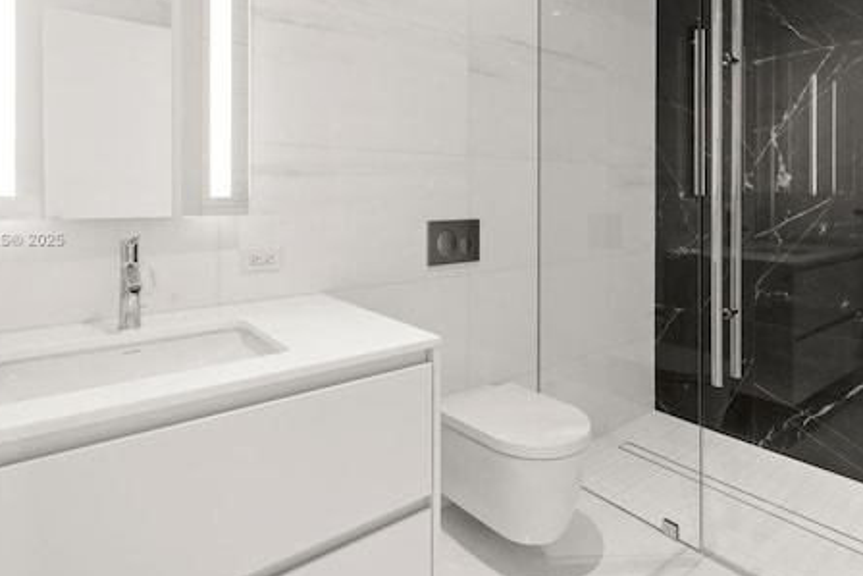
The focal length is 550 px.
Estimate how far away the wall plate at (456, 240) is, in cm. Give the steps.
Opposite edges: (426, 243), (479, 243)
Actual size: about 18.1 cm
Size in the image = 479 - 426 = 53 px
Distance = focal length * actual size / size in the image = 550 * 18.1 / 53 = 187.8 cm
